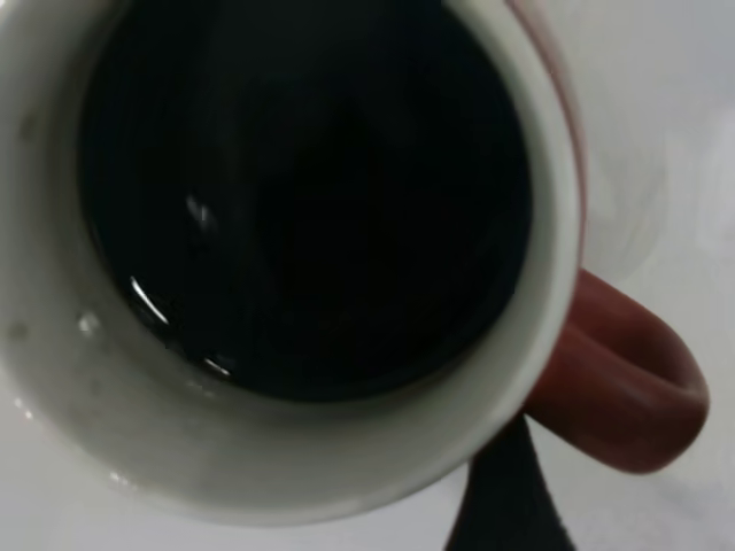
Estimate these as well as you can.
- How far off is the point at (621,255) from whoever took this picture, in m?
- 0.187 m or so.
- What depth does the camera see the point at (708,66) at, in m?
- I'd estimate 0.169 m.
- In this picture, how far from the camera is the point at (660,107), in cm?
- It's roughly 17.3 cm from the lens.
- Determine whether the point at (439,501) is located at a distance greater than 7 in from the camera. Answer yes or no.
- No.
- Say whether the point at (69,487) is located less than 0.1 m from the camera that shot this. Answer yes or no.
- No.
